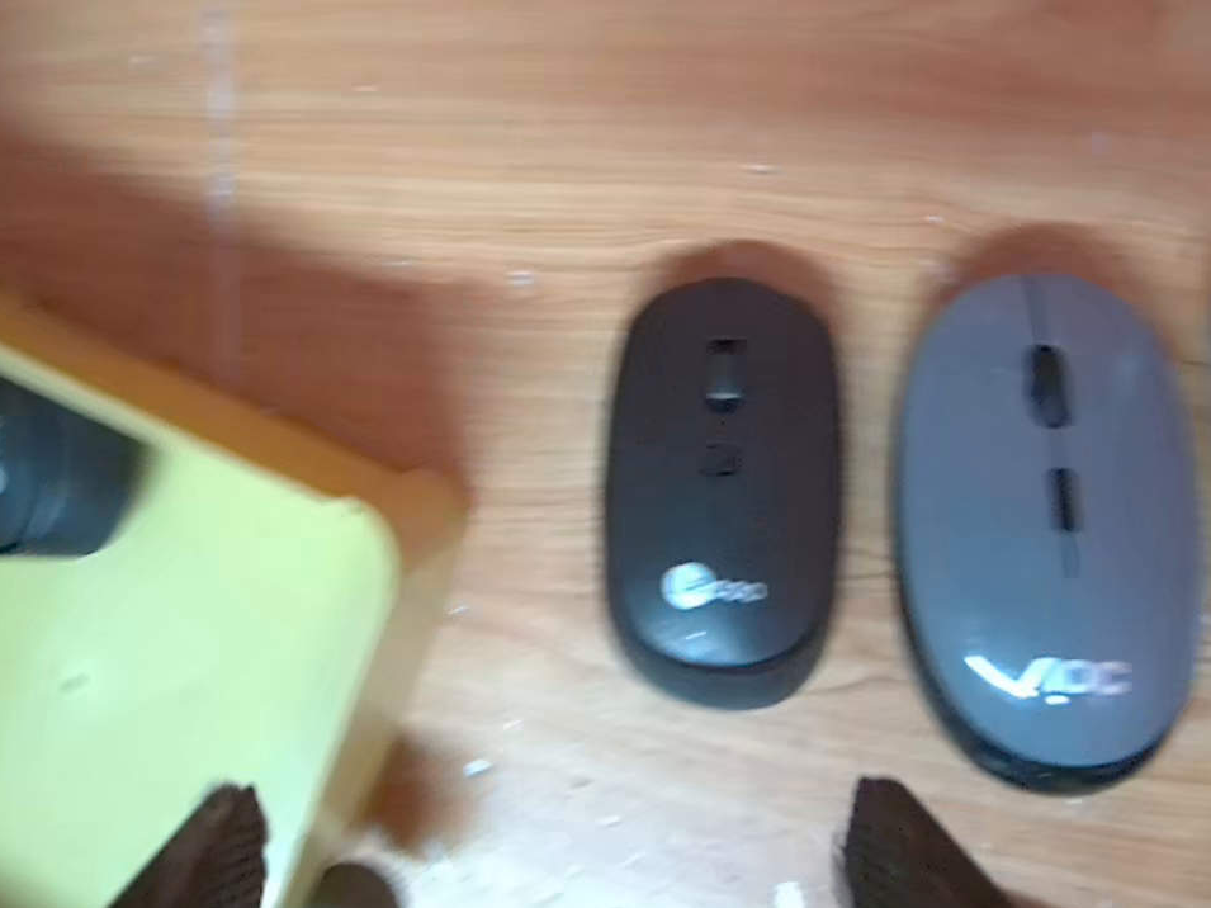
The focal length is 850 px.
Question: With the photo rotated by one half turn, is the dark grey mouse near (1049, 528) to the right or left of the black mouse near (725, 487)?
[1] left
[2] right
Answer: 1

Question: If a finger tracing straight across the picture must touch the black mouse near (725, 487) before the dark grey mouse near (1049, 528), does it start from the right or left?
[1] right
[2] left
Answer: 2

